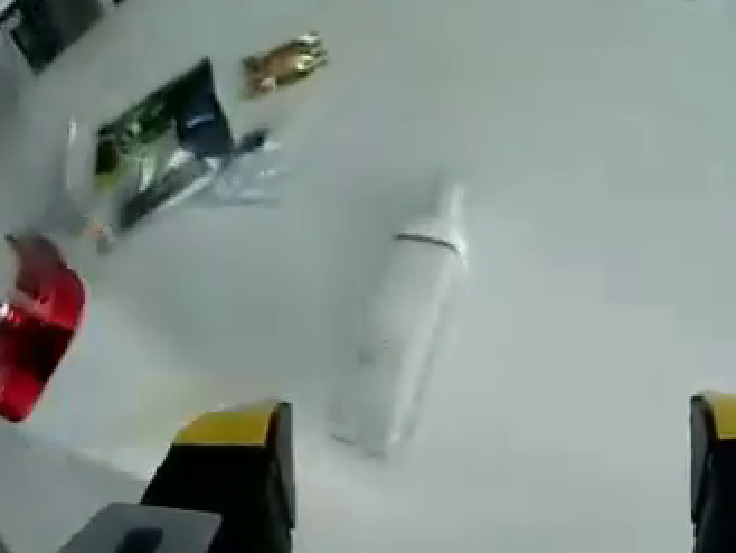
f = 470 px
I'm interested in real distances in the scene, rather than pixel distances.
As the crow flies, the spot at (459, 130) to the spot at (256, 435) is 20.2 centimetres.
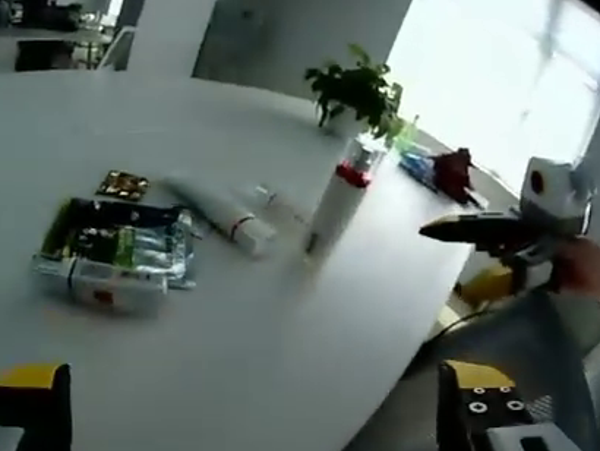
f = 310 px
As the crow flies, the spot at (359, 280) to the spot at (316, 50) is 277.9 centimetres.
